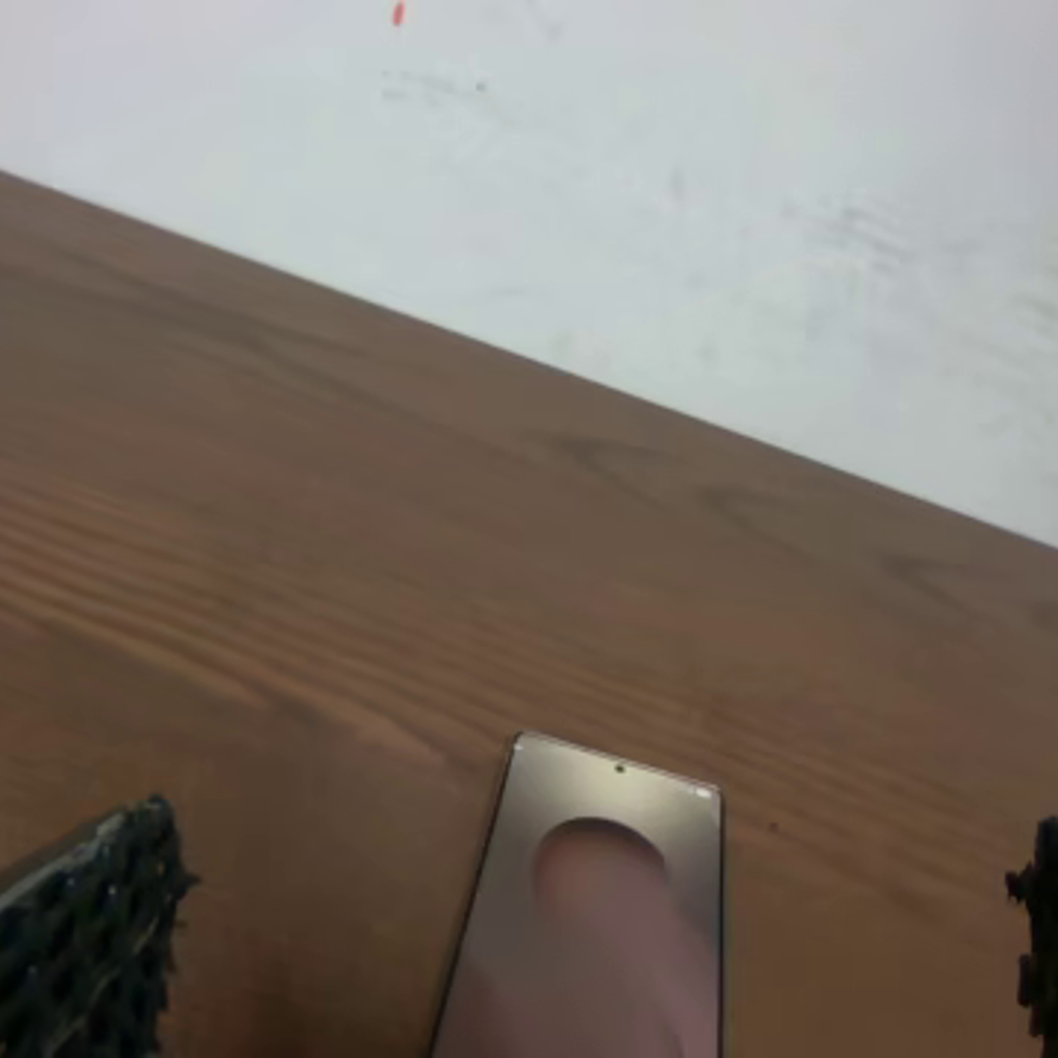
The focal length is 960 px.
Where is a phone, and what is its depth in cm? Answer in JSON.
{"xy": [589, 953], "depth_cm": 27.4}
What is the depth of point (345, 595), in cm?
36.8
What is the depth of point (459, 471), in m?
0.471
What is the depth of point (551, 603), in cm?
40.7
